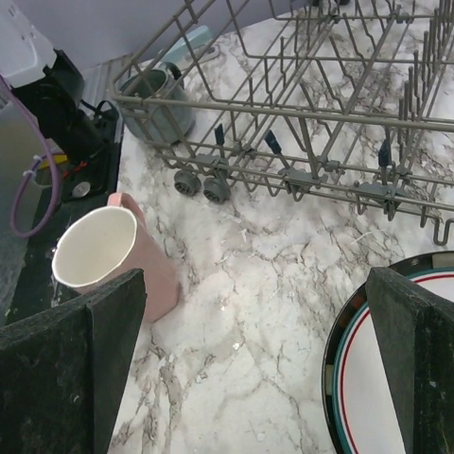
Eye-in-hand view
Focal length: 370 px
Prompt: Moving the dish rack at 319,104 toward the pink mug at 108,243: up or down, as seen in the picture?
Response: down

Prompt: With the dish rack at 319,104 as the goal, is the required motion of the pink mug at 108,243 to the left or to the right in the image?
Response: right

Prompt: Depth from the camera, the dish rack at 319,104 as reference: is the pink mug at 108,243 farther or closer?
Response: closer

